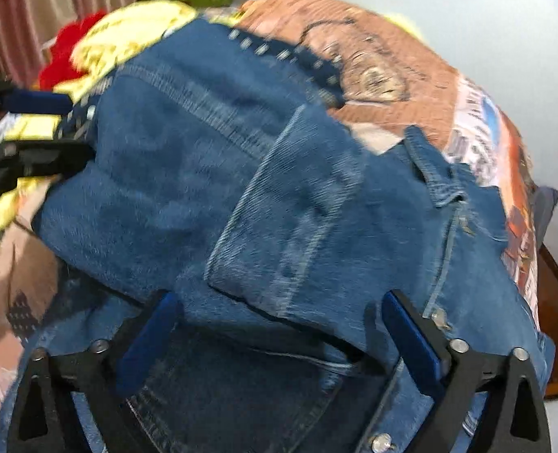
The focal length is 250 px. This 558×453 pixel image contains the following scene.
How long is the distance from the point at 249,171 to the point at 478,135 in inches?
15.13

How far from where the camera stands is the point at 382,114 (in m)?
0.323

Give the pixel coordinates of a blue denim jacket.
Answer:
[326,240]

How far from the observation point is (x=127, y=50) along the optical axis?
26.8 cm

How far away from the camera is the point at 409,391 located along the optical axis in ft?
0.389

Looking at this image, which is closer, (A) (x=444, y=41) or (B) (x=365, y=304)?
(B) (x=365, y=304)

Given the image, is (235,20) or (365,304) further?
(235,20)

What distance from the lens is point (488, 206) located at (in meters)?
0.210

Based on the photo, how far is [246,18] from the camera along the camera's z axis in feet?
1.064

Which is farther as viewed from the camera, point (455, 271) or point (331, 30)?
point (331, 30)

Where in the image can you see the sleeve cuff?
[286,240]

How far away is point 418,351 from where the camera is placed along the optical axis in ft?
0.241

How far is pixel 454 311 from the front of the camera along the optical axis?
0.148 m

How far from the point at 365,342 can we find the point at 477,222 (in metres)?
0.170

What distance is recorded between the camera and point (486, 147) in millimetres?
280

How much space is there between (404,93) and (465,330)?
39.2 cm

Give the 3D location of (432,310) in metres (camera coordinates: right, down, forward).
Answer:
(0.108, 0.059, 0.147)

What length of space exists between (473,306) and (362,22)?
50.8 cm

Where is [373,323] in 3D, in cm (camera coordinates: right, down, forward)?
(5.3, 5.5, 12.8)
